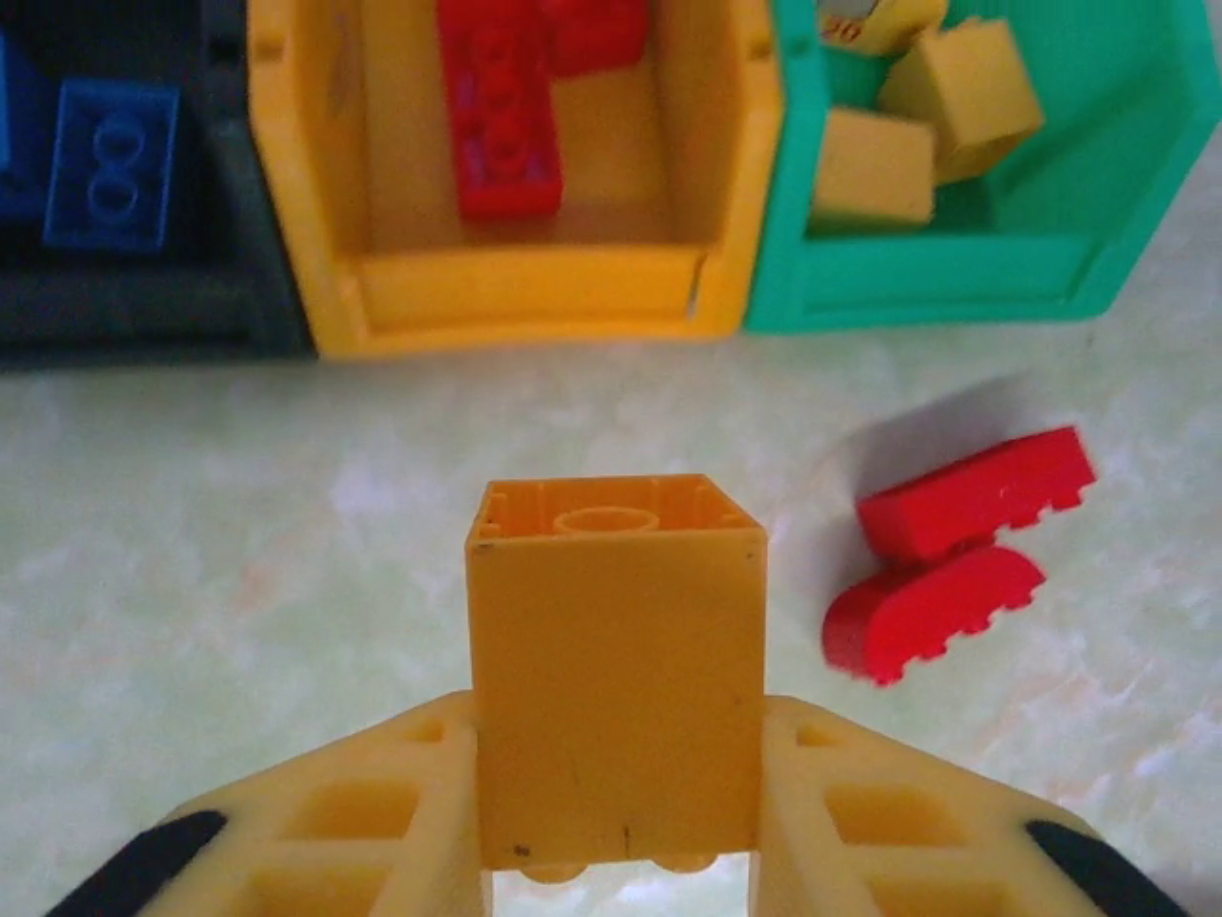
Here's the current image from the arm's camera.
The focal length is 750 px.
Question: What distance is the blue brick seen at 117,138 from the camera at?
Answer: 21.4 centimetres

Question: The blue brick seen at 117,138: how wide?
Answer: 3.3 centimetres

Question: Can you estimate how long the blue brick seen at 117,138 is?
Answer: 4.8 centimetres

